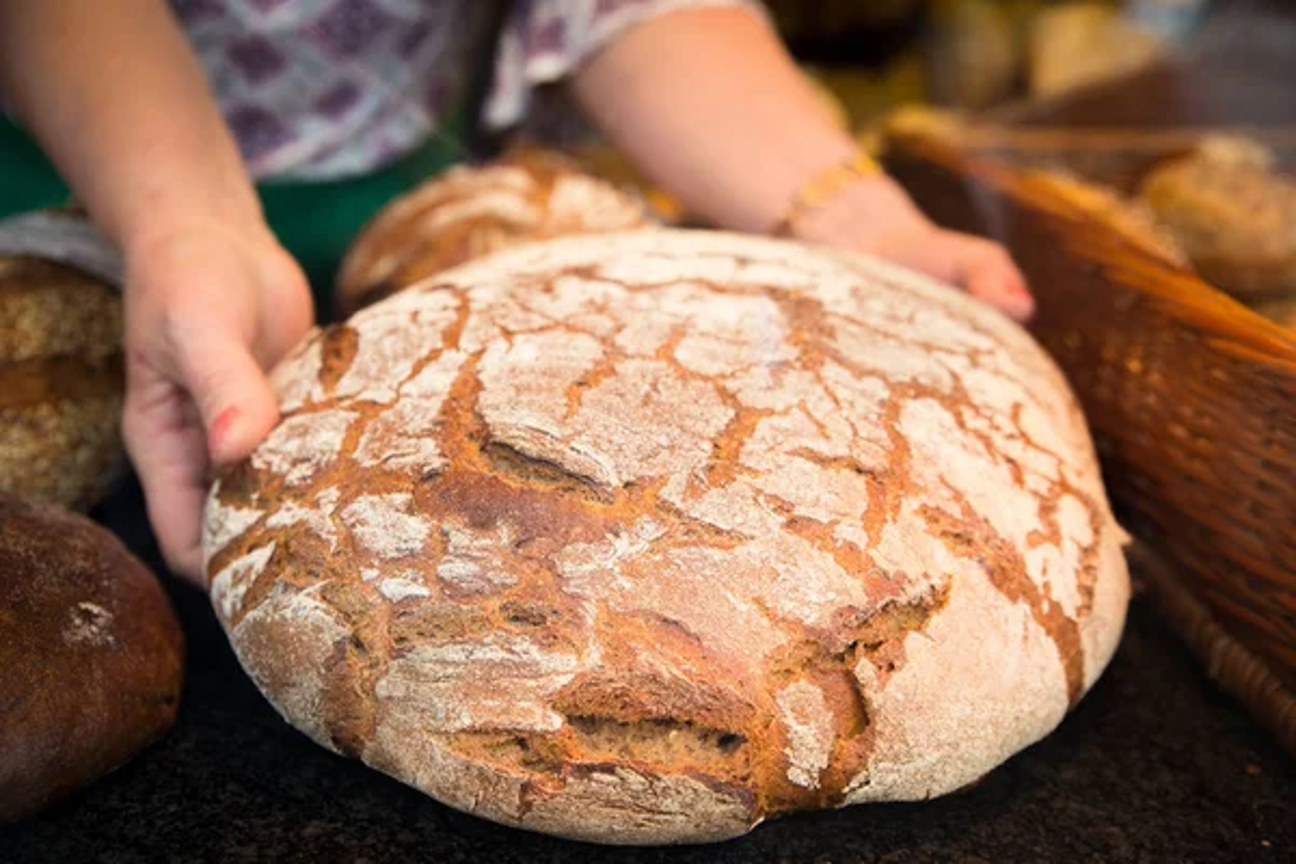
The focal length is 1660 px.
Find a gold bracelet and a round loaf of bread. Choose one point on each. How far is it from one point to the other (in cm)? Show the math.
Gold bracelet: at (824, 189), depth ≈ 83.3 cm
Round loaf of bread: at (670, 541), depth ≈ 58.5 cm
Offset across the image ≈ 17.9 cm
Depth offset = 83.3 - 58.5 = 24.8 cm
Total distance = √(offset across the image² + depth offset²) = √(17.9² + 24.8²) = 30.6 cm
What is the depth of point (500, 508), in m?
0.59
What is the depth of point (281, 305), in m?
0.71
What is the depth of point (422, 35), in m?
0.91
